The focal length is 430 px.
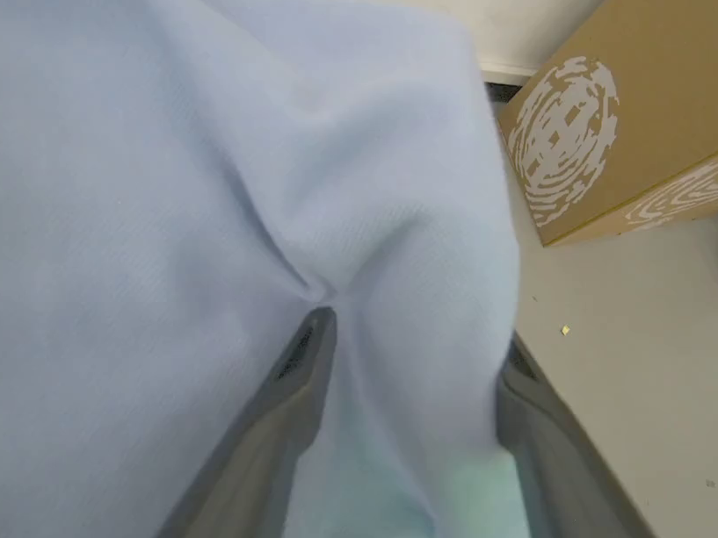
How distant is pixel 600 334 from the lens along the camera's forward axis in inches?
24.49

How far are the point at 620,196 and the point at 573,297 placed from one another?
175mm

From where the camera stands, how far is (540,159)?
0.625 meters

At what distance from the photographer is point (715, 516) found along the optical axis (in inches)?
22.92

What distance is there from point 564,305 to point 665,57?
34.5cm

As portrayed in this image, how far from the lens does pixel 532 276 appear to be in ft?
2.021

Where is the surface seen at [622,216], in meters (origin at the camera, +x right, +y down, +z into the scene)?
(0.366, -0.073, 0.565)

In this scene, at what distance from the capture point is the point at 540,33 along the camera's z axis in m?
0.626

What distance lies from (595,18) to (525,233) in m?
0.299

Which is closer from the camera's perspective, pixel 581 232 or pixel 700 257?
pixel 581 232

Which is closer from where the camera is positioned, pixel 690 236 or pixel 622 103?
pixel 622 103

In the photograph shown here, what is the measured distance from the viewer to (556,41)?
0.649m

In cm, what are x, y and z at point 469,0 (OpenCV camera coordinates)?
(14.2, -34.9, 54.1)

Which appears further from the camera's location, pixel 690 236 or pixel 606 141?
pixel 690 236

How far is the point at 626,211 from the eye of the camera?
1.803 ft

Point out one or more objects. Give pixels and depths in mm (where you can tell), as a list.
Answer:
- light blue shirt (112,215)
- floor (683,408): 627 mm

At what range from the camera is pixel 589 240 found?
67.6cm

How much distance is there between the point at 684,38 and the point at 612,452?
1.736 ft
